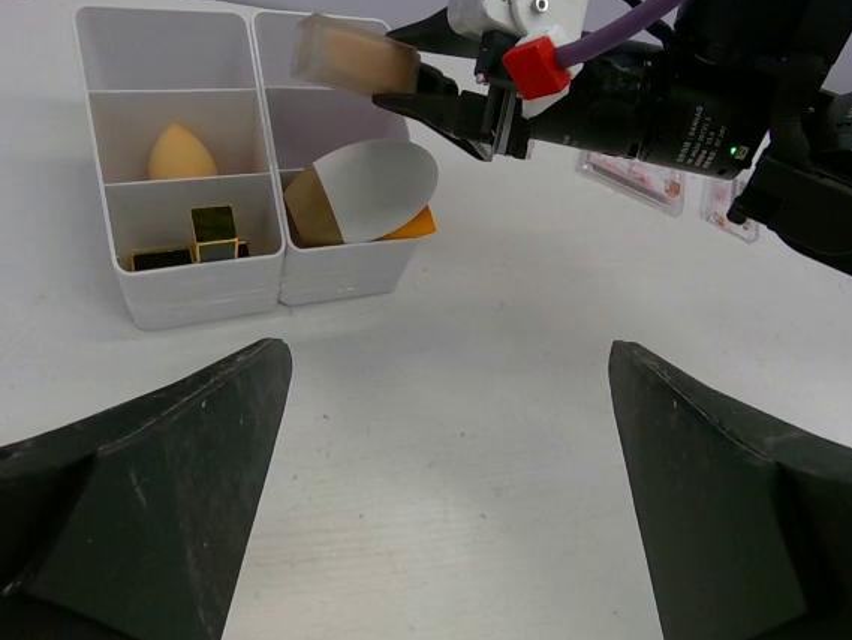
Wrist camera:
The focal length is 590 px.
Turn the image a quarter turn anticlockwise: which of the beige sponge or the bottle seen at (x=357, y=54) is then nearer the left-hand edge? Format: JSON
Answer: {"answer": "the bottle"}
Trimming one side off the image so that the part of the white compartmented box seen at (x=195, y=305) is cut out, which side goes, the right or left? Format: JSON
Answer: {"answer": "left"}
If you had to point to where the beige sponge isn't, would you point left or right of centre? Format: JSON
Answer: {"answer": "right"}
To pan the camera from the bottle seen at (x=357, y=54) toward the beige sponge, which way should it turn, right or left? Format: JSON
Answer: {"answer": "left"}
